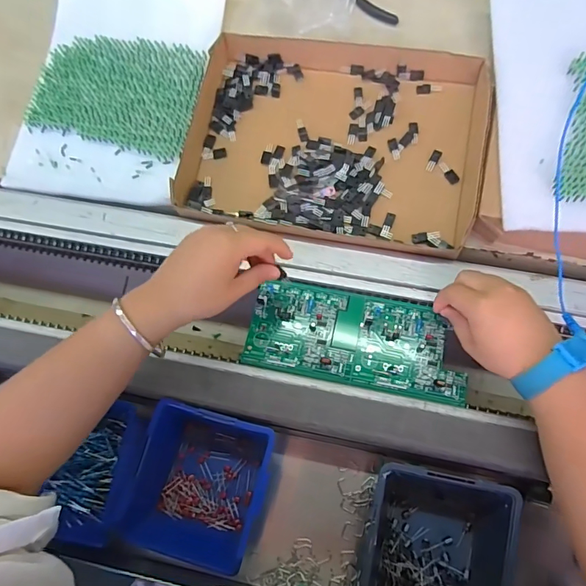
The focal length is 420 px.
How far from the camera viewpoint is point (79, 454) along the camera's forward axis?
1.388 ft

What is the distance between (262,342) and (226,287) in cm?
9.6

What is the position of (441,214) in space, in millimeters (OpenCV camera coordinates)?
(162, -83, 474)

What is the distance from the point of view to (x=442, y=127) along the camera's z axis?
19.86 inches

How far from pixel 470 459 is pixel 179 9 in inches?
24.86

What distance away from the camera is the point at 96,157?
0.53m

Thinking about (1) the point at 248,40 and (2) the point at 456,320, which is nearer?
(2) the point at 456,320

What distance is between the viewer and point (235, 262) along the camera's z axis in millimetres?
349

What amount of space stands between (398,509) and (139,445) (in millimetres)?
259

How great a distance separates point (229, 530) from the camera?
15.77 inches

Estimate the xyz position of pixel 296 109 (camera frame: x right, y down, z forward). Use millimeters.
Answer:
(5, -215, 533)

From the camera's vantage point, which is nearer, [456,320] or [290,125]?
[456,320]

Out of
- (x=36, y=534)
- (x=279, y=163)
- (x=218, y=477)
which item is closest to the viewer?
(x=36, y=534)

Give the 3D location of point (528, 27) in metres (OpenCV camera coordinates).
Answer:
(0.256, -0.285, 0.495)

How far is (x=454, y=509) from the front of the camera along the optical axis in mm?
396

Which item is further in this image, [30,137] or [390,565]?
[30,137]

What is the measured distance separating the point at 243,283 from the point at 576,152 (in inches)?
14.26

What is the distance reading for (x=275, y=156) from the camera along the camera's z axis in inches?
20.22

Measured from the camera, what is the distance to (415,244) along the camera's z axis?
1.503 ft

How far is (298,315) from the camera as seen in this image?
0.44 meters

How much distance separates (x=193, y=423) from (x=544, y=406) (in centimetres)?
33.5

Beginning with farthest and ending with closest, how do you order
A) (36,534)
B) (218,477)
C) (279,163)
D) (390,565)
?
1. (279,163)
2. (218,477)
3. (390,565)
4. (36,534)

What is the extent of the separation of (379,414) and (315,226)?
0.21 metres
